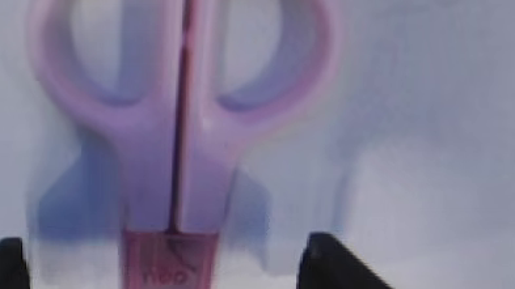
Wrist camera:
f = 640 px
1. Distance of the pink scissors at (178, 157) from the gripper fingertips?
1.9 centimeters.
